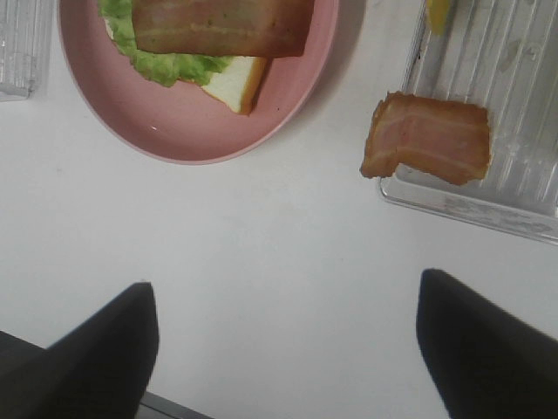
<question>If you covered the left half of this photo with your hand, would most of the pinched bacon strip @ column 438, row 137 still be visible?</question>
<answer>Yes</answer>
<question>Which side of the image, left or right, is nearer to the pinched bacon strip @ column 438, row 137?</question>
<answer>Right</answer>
